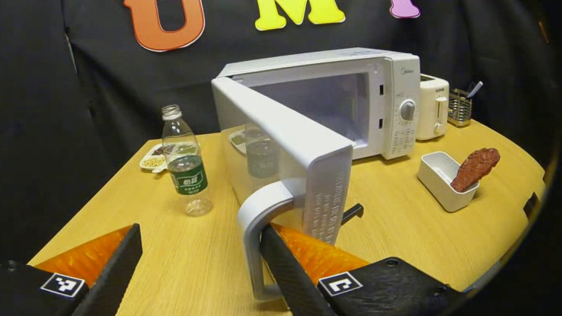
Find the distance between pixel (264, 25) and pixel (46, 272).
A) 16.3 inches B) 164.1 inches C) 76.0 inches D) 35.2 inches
D
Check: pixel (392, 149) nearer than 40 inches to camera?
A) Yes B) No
A
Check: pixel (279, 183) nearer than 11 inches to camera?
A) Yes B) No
A
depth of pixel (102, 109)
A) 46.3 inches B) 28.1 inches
B
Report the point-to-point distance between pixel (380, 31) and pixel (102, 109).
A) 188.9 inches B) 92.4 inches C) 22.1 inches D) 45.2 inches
D
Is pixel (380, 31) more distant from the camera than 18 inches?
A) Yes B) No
A
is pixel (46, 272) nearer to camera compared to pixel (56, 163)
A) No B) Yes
B
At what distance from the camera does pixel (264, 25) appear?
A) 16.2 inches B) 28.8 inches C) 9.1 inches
B
